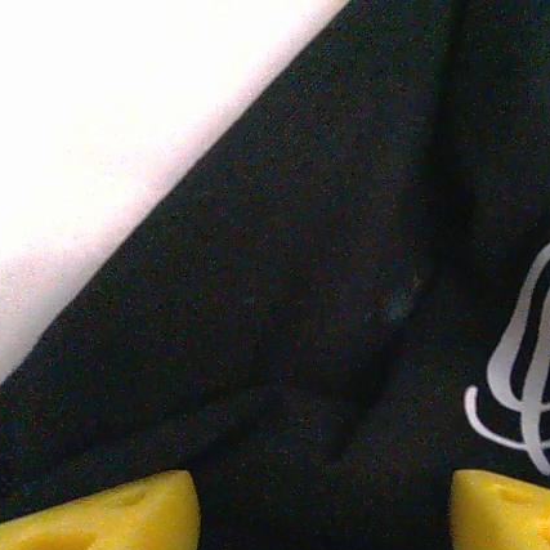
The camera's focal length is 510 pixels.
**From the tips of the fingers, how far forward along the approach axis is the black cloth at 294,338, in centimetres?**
Roughly 2.5 cm ahead of the tips.

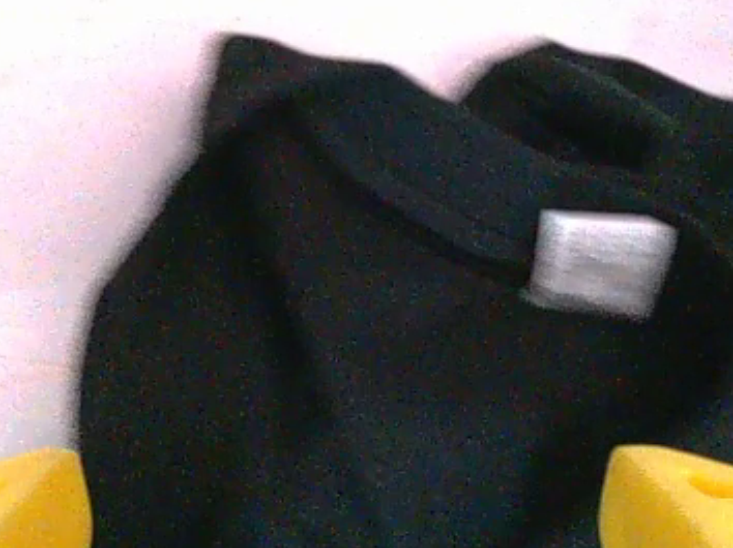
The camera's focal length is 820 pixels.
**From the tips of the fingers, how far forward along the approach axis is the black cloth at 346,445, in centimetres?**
Roughly 5.9 cm ahead of the tips.

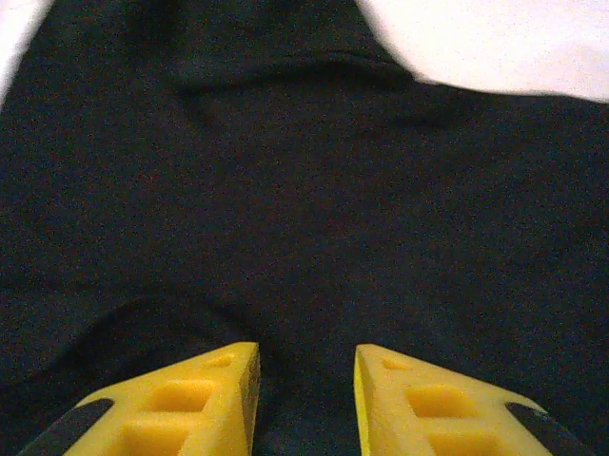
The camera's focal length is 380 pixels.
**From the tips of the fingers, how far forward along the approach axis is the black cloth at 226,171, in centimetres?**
Roughly 9.9 cm ahead of the tips.

